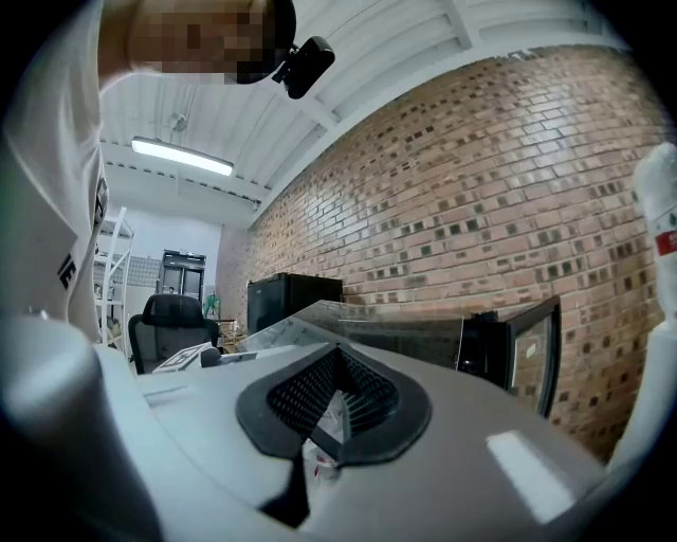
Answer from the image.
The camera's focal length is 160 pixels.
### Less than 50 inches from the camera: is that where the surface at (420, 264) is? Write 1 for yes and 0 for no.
1

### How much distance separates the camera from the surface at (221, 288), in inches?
163.8 inches

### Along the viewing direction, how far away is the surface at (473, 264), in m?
0.489 metres

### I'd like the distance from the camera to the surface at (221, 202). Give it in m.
2.115 metres

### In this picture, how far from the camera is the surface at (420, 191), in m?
0.655 metres

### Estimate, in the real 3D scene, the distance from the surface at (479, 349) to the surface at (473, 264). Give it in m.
0.405 metres

